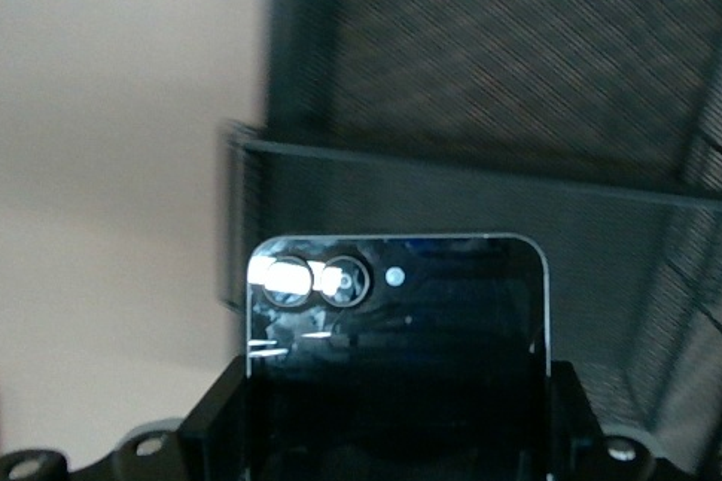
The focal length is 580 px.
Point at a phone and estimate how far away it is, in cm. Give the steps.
Location: (401, 356)
Edge pixels: (250, 380), (547, 380)
Span in the image = 547 - 250 = 297 px
Physical span ~ 7.1 cm
Distance = focal length * physical span / span in the image = 580 * 7.1 / 297 = 13.9 cm
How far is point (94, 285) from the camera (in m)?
0.411
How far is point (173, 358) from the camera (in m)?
0.430
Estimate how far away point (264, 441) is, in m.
0.136
